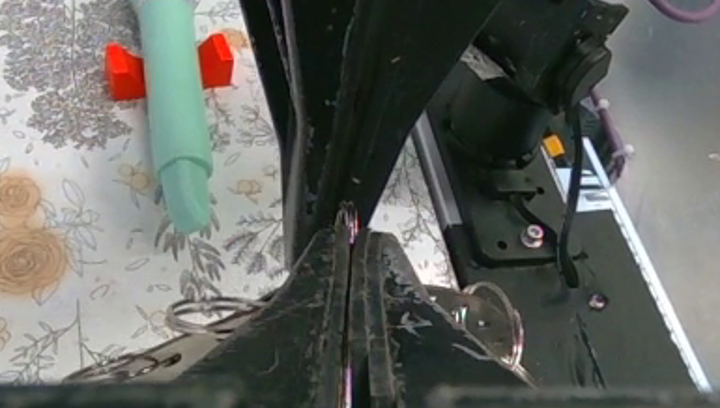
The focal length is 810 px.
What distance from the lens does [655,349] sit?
0.468 m

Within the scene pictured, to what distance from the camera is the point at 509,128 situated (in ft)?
1.622

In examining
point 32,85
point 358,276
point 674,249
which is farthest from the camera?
point 674,249

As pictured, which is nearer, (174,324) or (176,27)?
(174,324)

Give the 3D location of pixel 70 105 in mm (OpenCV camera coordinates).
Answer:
(-175, -60, 484)

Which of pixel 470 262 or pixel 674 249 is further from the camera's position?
pixel 674 249

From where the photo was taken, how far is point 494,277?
47.6 cm

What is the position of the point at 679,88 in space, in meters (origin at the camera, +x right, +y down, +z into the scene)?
(0.255, -0.092, 0.630)

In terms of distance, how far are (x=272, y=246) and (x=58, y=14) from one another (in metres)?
0.223

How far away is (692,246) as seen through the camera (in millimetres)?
529

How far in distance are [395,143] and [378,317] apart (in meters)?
0.062

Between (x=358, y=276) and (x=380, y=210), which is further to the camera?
(x=380, y=210)

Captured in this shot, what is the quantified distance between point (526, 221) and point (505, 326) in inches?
2.95

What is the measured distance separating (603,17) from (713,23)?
345 mm

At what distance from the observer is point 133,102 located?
0.496m

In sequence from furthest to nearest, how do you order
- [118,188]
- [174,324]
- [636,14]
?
[636,14] > [118,188] > [174,324]

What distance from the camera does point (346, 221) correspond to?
0.150 meters

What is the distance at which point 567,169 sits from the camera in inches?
21.67

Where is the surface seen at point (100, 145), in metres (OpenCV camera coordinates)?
(-0.152, -0.035, 0.471)

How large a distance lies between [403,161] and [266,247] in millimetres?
115

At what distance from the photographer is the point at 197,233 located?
1.475ft

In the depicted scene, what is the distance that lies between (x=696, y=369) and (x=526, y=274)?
110 millimetres

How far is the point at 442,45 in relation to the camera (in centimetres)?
14.3
